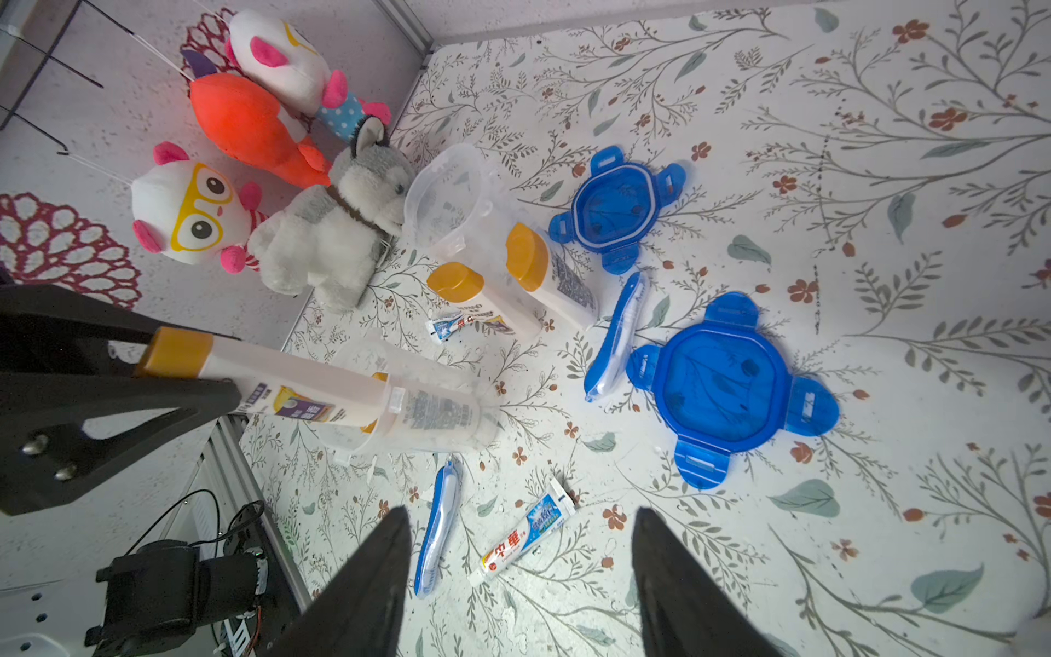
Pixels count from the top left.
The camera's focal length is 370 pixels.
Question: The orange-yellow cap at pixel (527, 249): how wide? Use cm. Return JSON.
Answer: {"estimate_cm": 3.2}

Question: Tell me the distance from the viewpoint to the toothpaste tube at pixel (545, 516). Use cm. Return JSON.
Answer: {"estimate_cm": 29.8}

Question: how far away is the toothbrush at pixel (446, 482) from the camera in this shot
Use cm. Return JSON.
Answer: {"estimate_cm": 35.0}

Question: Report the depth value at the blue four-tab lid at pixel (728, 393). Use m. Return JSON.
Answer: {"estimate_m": 0.260}

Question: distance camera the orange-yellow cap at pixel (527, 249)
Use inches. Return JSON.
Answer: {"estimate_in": 9.4}

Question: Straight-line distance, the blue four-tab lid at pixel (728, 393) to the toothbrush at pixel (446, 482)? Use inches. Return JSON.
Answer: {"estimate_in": 10.0}

